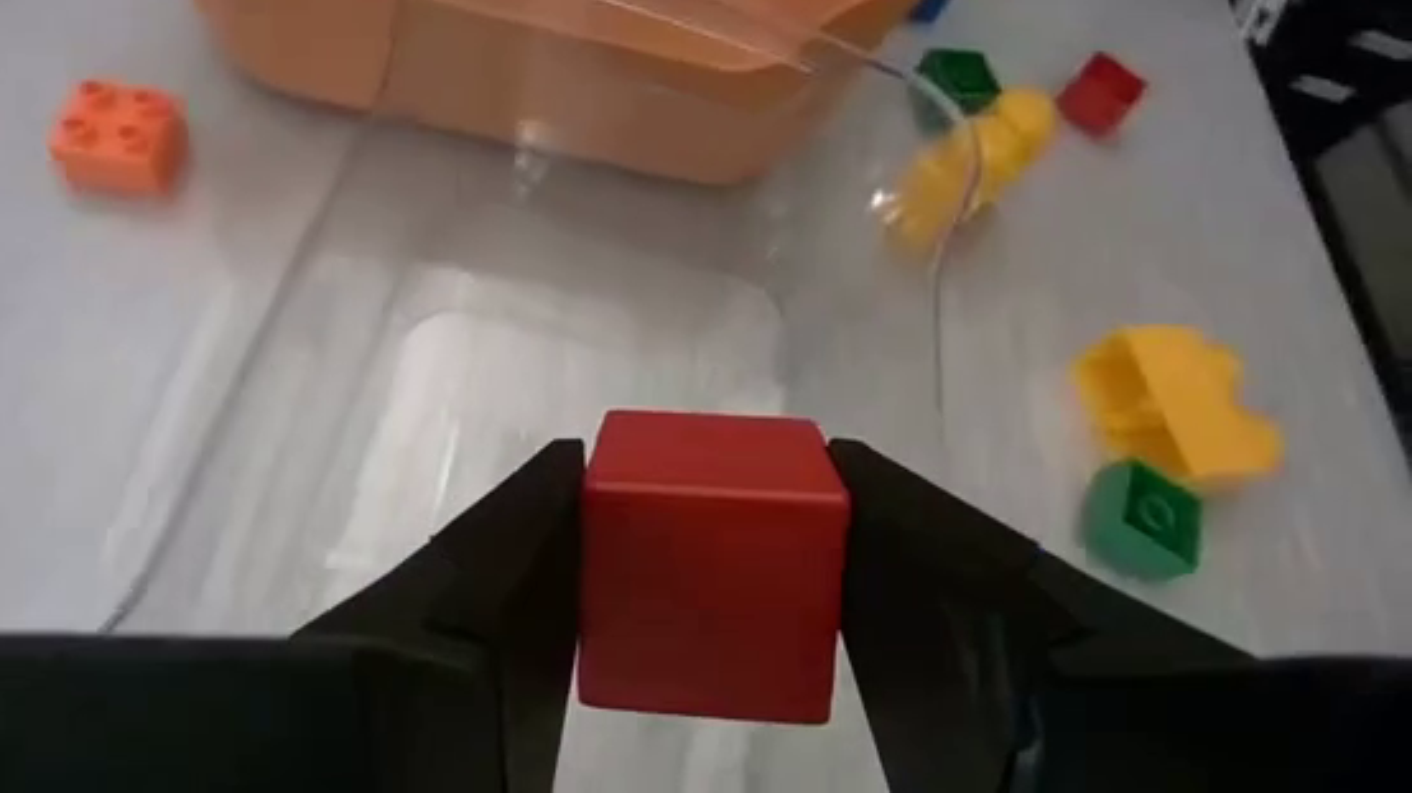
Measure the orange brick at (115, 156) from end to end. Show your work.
Actual span ≈ 3.9 cm
Opposite edges: (108, 195), (130, 85)
Apparent span = √((130 − 108)² + (195 − 85)²) = 112 px
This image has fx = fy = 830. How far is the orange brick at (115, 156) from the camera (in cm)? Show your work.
Depth = focal length × actual span ÷ apparent span = 830 × 3.9 ÷ 112 = 28.9 cm
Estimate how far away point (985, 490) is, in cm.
31.2
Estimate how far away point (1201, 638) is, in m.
0.060
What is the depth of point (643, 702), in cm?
9.8
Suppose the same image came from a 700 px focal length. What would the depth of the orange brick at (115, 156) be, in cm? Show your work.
Depth = focal length × actual span ÷ apparent span = 700 × 3.9 ÷ 112 = 24.4 cm
